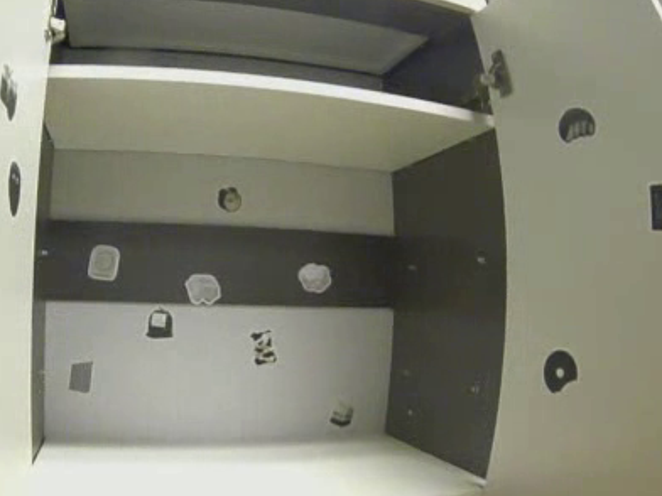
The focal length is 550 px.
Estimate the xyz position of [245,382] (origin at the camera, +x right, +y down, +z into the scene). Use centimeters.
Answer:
(-3.0, 5.6, 19.3)

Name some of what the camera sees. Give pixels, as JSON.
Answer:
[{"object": "pale shoe cabinet", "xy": [233, 486]}]

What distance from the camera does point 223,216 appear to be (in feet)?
0.66

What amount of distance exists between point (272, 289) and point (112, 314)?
0.06 metres

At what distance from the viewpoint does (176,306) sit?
188mm

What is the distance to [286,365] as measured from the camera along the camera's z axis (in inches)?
7.88

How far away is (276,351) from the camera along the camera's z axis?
20.0cm

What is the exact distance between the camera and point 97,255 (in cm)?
18.1

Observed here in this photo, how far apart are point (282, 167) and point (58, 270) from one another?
0.10 meters

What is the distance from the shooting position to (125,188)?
7.49 inches

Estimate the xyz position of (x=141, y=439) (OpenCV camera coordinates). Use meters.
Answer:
(-0.066, 0.079, 0.175)

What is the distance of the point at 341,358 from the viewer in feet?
0.69

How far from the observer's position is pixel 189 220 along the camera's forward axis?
0.20m

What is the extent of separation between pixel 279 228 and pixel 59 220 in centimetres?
8.4

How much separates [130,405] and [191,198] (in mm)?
91
